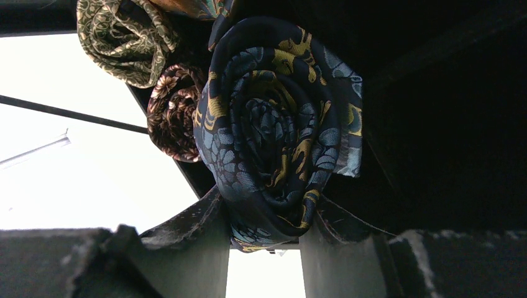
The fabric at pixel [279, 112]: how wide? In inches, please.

2.7

